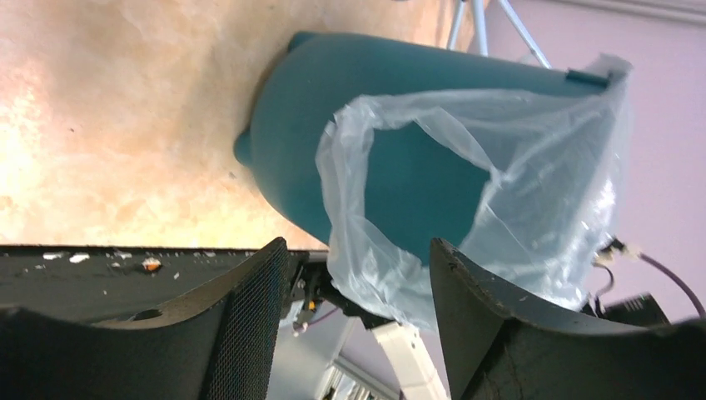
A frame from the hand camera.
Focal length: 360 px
The additional distance from the camera to the bin at column 291, row 133, beyond the draped bag at column 533, row 200, is 9 cm.
The additional distance from the camera to point column 214, row 252, beyond point column 2, row 166, is 18 cm.
The additional distance from the camera to point column 193, row 191, beyond point column 464, row 239, is 10 cm.
The vector from point column 454, row 186 to the draped bag at column 533, row 200 has a length of 5 cm.
The range from the camera to point column 345, row 284 is 24 cm.
The bin at column 291, row 133 and point column 402, row 225 are 12 cm apart.
In this image, the depth of point column 454, row 186 is roughly 23 cm.
